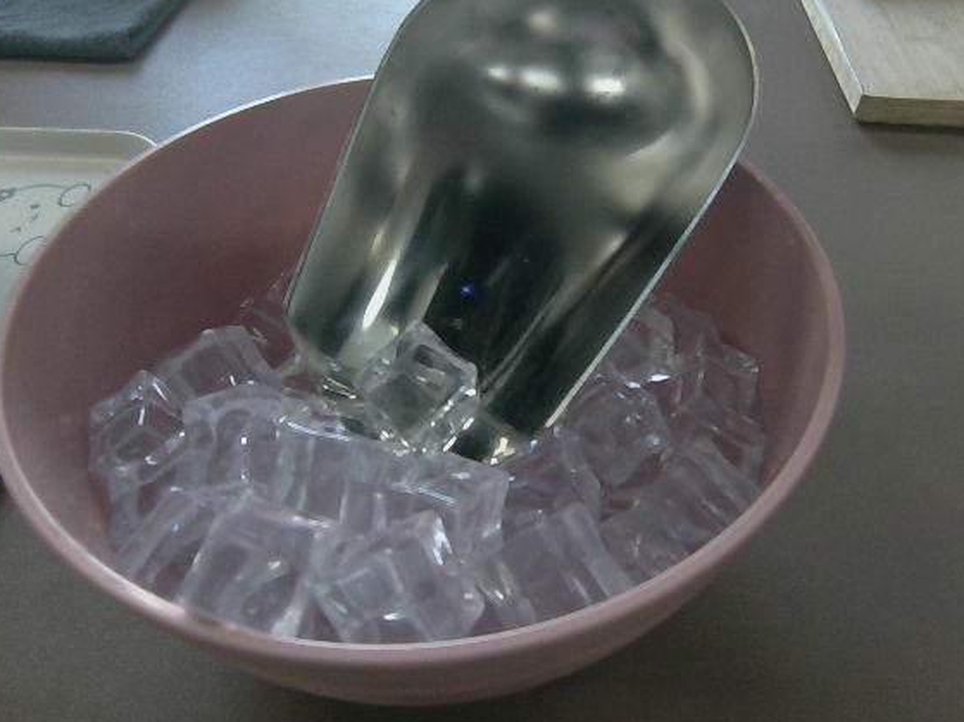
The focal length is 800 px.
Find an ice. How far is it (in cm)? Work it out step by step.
Position in the image: (550, 571)
Opposite edges: (486, 598), (602, 544)
Apparent span = sqrt((602 - 486)^2 + (598 - 544)^2) = 128 px
Real span: about 2.9 cm
Depth = focal length * real span / apparent span = 800 * 2.9 / 128 = 18.1 cm
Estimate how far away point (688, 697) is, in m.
0.220
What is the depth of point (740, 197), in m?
0.238
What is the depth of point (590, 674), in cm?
22.4
